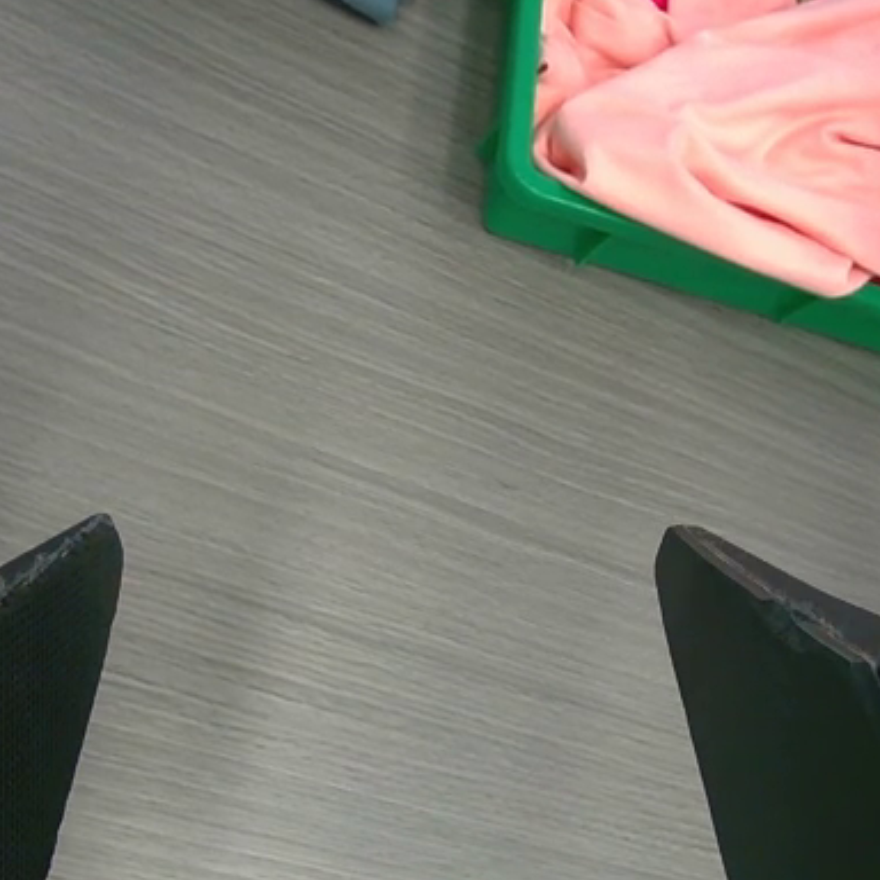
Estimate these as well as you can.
[request] If a grasp were aimed at the exact centre of this view, on which side of the gripper would the cloth at column 805, row 138 be, right or left?
[reply] Right.
[request] To move the cloth at column 805, row 138 toward the frame edge it is already nearest, should the wrist yaw right or left?
[reply] Left.
